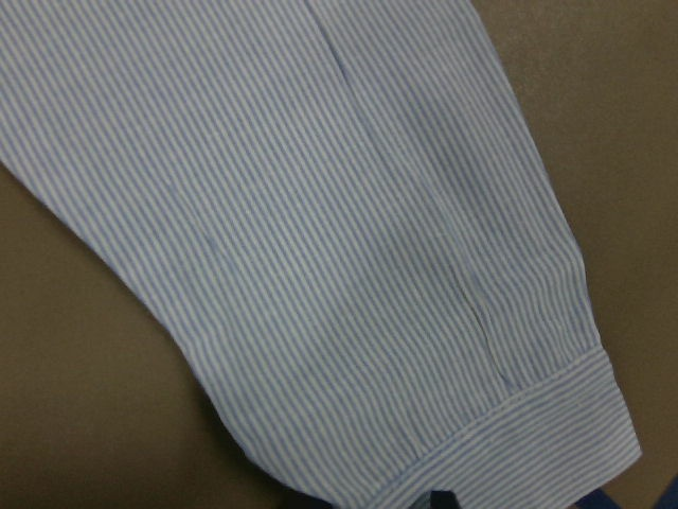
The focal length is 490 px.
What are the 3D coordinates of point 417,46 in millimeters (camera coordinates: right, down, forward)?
(26, -70, 167)

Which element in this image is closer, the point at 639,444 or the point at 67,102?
the point at 67,102

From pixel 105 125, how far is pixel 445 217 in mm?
113

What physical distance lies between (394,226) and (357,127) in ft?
0.12

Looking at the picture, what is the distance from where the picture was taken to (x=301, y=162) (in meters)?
0.16

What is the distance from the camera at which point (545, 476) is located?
16.4cm

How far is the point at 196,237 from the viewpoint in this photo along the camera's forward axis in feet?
0.50

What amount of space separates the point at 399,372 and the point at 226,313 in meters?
0.06

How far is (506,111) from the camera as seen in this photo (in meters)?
0.17

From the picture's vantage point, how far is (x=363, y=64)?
16.4 centimetres

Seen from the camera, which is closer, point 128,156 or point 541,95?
point 128,156

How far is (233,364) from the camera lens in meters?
0.15

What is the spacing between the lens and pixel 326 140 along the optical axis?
162 millimetres

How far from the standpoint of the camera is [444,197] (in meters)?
0.17

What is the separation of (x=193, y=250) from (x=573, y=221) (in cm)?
13.1

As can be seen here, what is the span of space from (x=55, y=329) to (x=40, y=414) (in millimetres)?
25

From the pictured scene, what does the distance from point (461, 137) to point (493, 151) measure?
0.01 metres

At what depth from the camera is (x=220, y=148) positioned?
156 millimetres

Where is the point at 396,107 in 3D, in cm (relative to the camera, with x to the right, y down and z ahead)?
(1.9, -4.9, 16.6)

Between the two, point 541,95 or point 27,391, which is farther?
point 541,95

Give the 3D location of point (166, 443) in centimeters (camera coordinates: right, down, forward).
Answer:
(-5.3, 5.9, 15.1)
